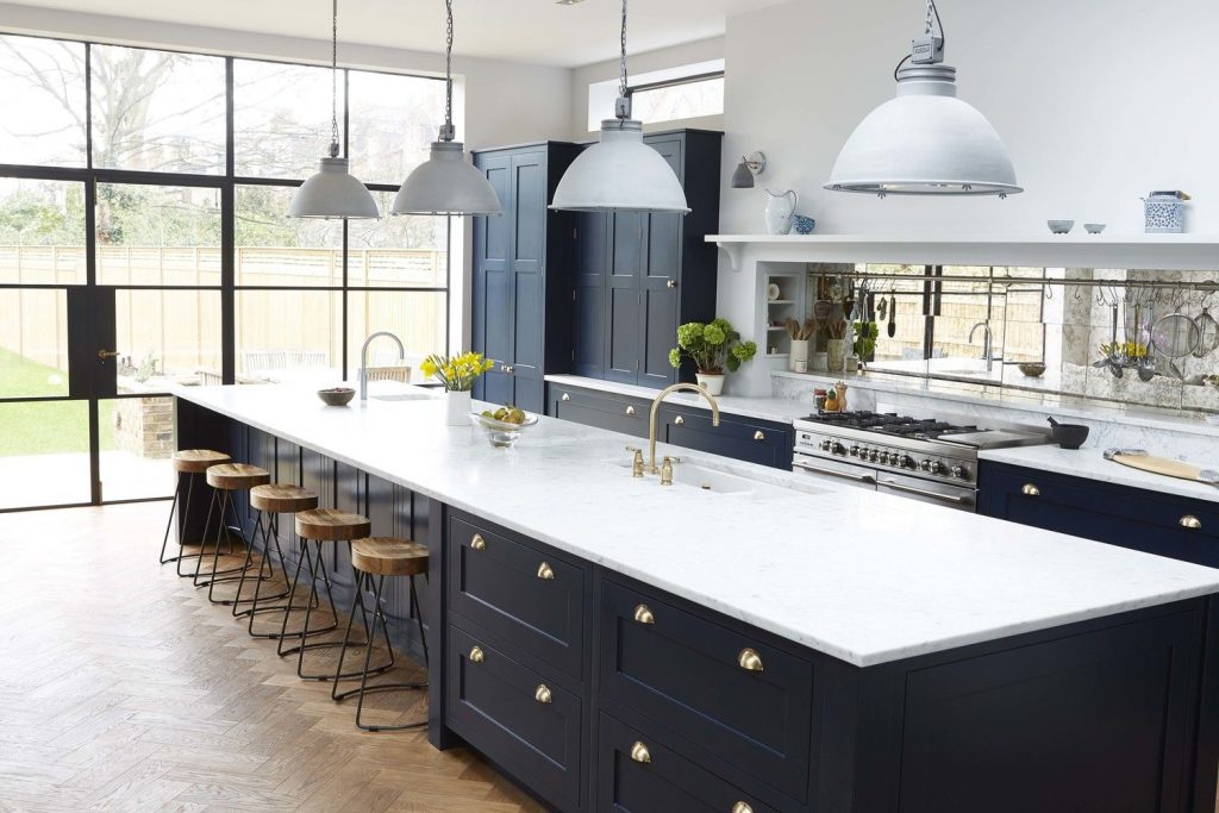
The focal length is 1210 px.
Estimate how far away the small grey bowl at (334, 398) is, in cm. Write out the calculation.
Opposite edges: (317, 395), (355, 395)
True size ≈ 19.6 cm
Size in pixels = 355 - 317 = 38 px
Depth = focal length * true size / size in pixels = 1210 * 19.6 / 38 = 624.1 cm
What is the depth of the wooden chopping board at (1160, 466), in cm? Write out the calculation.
Opposite edges: (1111, 455), (1201, 475)
True size ≈ 36.4 cm
Size in pixels = sqrt((1201 - 1111)^2 + (475 - 455)^2) = 92 px
Depth = focal length * true size / size in pixels = 1210 * 36.4 / 92 = 478.7 cm
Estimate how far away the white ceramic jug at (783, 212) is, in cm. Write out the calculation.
Opposite edges: (781, 192), (781, 235)
True size ≈ 24.1 cm
Size in pixels = 235 - 192 = 43 px
Depth = focal length * true size / size in pixels = 1210 * 24.1 / 43 = 678.2 cm
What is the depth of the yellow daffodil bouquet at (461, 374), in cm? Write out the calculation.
Opposite edges: (419, 366), (494, 366)
True size ≈ 34.1 cm
Size in pixels = 494 - 419 = 75 px
Depth = focal length * true size / size in pixels = 1210 * 34.1 / 75 = 550.1 cm
